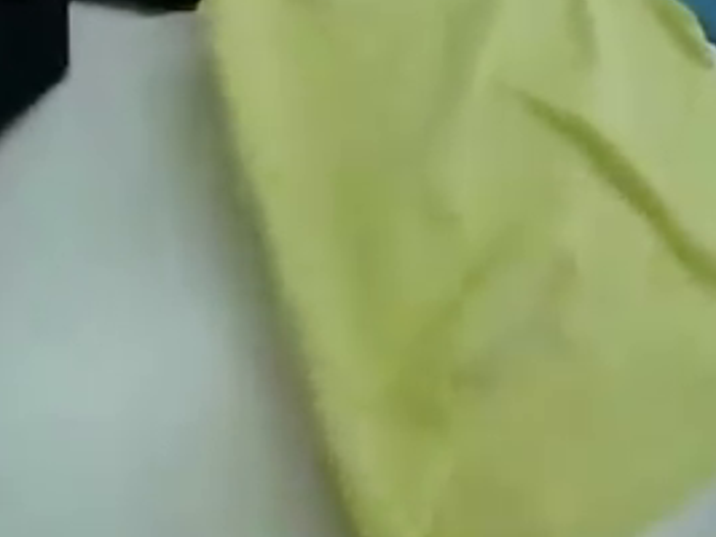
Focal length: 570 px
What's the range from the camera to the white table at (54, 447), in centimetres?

around 12 cm

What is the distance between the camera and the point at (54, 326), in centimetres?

around 13 cm

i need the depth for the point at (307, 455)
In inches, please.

around 5 in

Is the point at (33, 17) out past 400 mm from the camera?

no

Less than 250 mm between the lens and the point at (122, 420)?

yes

